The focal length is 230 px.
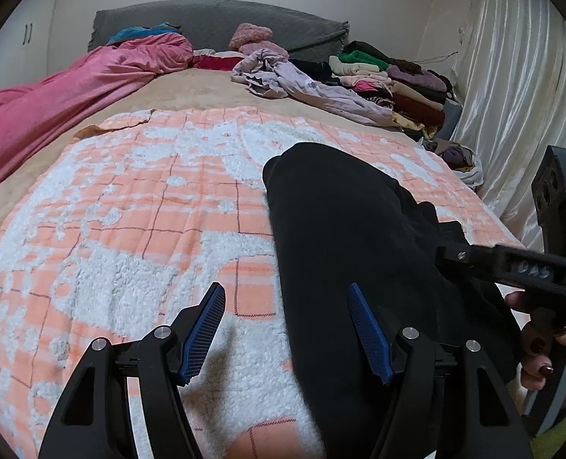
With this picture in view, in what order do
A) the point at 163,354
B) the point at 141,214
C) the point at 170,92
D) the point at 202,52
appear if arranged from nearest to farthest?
1. the point at 163,354
2. the point at 141,214
3. the point at 170,92
4. the point at 202,52

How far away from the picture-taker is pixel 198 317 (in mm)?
85

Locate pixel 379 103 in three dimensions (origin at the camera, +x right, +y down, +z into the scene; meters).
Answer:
(0.642, -0.844, 1.292)

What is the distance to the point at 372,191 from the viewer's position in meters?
0.17

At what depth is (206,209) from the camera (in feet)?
0.69

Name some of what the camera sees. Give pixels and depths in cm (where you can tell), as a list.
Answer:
- bed [218, 91]: 63.8 cm
- pink duvet [59, 115]

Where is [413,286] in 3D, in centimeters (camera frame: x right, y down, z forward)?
(8.3, 3.6, 12.9)

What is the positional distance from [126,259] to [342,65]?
6.155 feet

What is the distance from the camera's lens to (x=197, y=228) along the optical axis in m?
0.19

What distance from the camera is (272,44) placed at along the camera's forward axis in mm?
1212

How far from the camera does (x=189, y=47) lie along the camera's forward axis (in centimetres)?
102.8

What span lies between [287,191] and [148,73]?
0.97 m

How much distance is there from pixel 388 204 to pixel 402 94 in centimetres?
167.2

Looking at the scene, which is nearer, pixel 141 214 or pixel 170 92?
pixel 141 214

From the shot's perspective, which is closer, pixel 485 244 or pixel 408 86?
pixel 485 244

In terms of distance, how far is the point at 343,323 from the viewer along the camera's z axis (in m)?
0.12

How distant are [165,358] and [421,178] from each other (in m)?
0.51

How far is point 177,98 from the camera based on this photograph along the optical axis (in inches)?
20.94
